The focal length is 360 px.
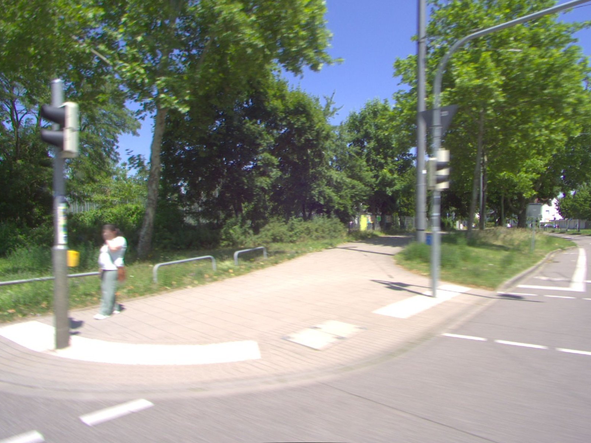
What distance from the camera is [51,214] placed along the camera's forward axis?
2273cm

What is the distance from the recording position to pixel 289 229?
61.9 feet

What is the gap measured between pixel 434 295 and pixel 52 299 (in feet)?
24.4

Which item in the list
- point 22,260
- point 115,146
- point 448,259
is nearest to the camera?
point 448,259

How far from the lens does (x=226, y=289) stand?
7902 millimetres

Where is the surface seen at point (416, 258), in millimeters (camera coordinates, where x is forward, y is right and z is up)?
(11964, 4028, -1204)

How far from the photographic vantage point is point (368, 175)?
24.1m

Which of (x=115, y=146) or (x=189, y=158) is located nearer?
(x=189, y=158)

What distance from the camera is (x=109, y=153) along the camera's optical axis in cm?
2470

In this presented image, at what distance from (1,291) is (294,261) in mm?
7749

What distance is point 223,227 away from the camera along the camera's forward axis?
1751 cm

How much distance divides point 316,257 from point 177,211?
1092cm

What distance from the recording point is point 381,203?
3373 cm

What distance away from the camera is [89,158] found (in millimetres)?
21563

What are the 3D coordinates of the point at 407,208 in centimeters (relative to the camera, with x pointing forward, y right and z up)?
(4042, 1258, 137)

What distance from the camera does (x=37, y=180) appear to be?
22237 millimetres

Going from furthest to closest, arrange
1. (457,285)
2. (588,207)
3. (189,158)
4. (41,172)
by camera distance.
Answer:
(588,207), (41,172), (189,158), (457,285)

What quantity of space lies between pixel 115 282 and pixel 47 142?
20880mm

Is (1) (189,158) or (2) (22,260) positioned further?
(1) (189,158)

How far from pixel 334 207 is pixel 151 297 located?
54.9 feet

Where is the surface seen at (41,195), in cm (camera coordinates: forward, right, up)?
(2584, -1778, 171)

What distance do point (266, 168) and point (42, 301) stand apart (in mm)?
15062

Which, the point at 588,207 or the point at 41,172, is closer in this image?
the point at 41,172
